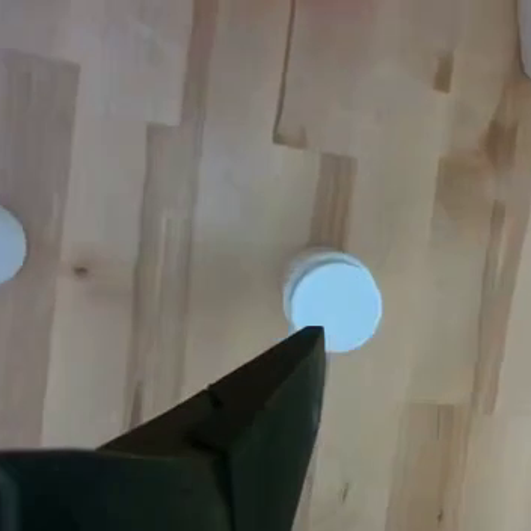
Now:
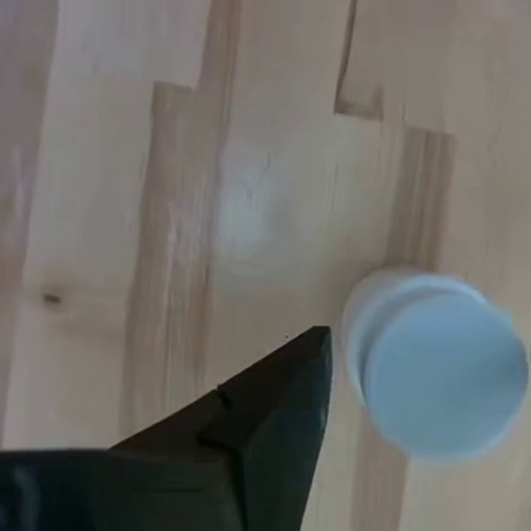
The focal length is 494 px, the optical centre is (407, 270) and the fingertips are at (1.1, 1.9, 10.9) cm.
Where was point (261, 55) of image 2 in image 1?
[222, 103]
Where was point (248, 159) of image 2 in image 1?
[214, 173]
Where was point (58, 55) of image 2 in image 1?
[80, 104]
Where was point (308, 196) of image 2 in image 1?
[256, 199]
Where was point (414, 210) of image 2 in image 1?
[328, 209]
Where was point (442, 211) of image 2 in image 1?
[348, 209]
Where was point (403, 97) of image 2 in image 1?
[321, 132]
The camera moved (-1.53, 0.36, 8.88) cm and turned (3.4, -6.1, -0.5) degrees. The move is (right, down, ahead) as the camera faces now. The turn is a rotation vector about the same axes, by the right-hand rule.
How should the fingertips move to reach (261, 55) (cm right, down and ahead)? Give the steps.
In image 1: (222, 103)
Lens distortion: small
With the camera's turn undone = (222, 103) rotated by (-3.4, 6.1, 0.5) degrees = (284, 139)
Disparity in y = 139 - 55 = 84 px
Pixels from centre = 139 - 270 = -131 px
Depth = (focal length * move down - pixels from centre * move ahead) / disparity = (494 * 0.36 - (-131) * 8.88) / 84 = (177.84 - (-1163.28)) / 84 = 1341.12 / 84 = 16.0 cm
Right of the camera = (x - centre x) * depth / focal length = (261 - 407) * 16.0 / 494 = -4.7 cm
Down from the camera = (y - centre y) * depth / focal length = (55 - 270) * 16.0 / 494 = -7.0 cm
Offset = (right, down, depth) - fingertips = (-4.7, -7.0, 16.0) - (1.1, 1.9, 10.9) = (-5.8, -8.9, 5.1) cm
If I closed now, would that point be between the fingertips? no
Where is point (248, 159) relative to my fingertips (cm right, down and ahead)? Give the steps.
In image 1: (214, 173)
Lens distortion: small
With the camera's turn undone = (214, 173) rotated by (-3.4, 6.1, 0.5) degrees = (275, 205)
Disparity in y = 205 - 159 = 46 px
Pixels from centre = 205 - 270 = -65 px
Depth = (focal length * move down - pixels from centre * move ahead) / disparity = (494 * 0.36 - (-65) * 8.88) / 46 = (177.84 - (-577.2)) / 46 = 755.04 / 46 = 16.4 cm
Right of the camera = (x - centre x) * depth / focal length = (248 - 407) * 16.4 / 494 = -5.3 cm
Down from the camera = (y - centre y) * depth / focal length = (159 - 270) * 16.4 / 494 = -3.7 cm
Offset = (right, down, depth) - fingertips = (-5.3, -3.7, 16.4) - (1.1, 1.9, 10.9) = (-6.4, -5.6, 5.5) cm
If I closed now, would that point be between the fingertips? no
